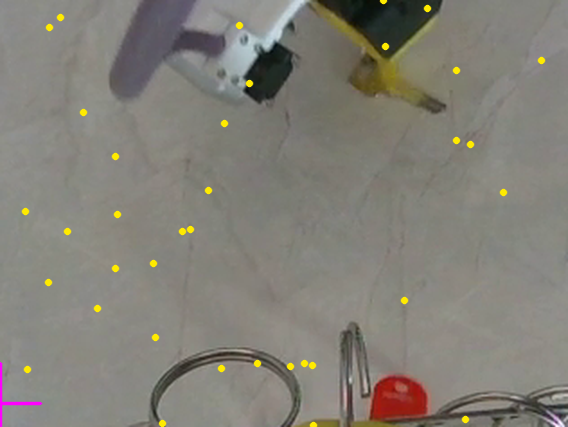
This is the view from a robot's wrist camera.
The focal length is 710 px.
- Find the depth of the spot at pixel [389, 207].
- 32.7 cm
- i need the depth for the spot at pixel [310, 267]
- 32.3 cm
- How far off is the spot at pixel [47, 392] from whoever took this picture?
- 32.3 cm
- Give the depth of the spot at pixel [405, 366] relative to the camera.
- 29.6 cm
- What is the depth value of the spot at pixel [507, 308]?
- 29.7 cm
